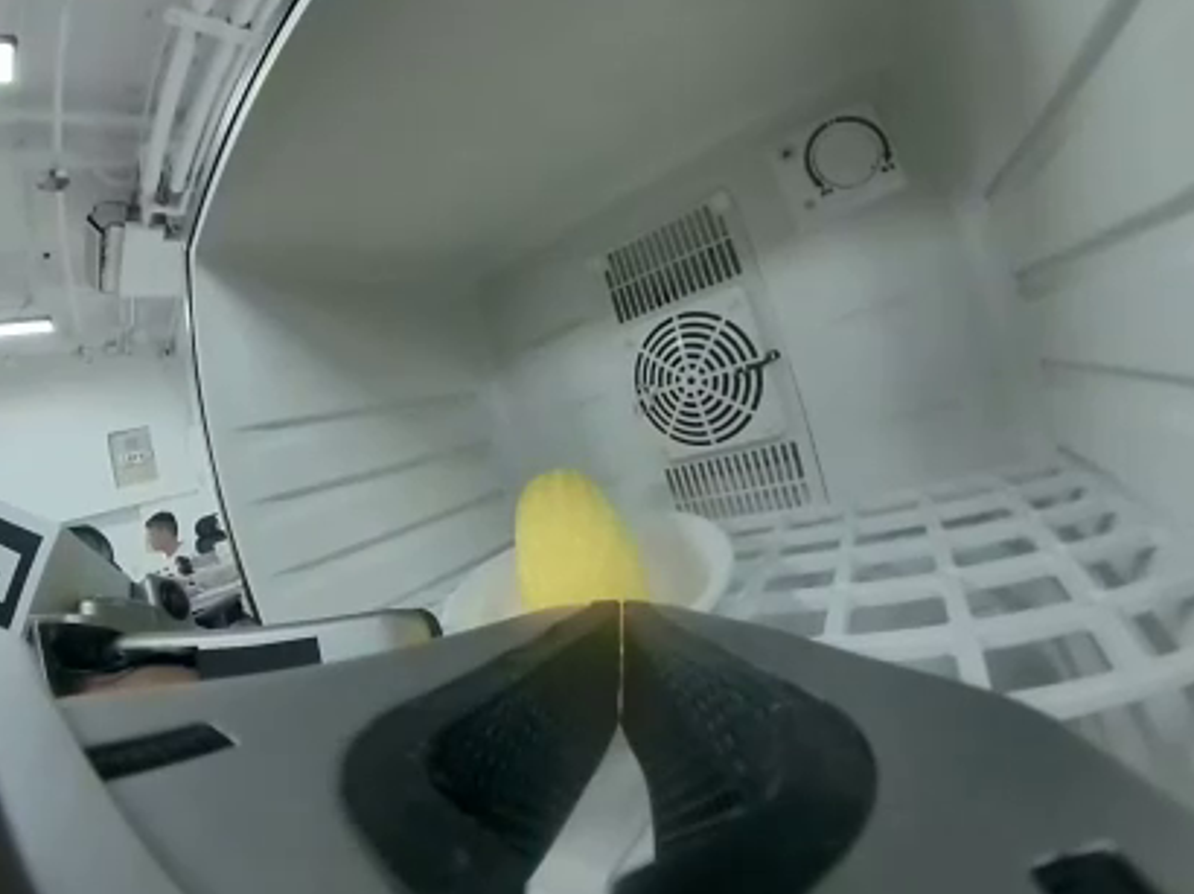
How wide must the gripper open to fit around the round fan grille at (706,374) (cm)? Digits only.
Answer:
8.1
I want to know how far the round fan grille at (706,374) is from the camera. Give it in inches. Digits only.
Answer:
10.1
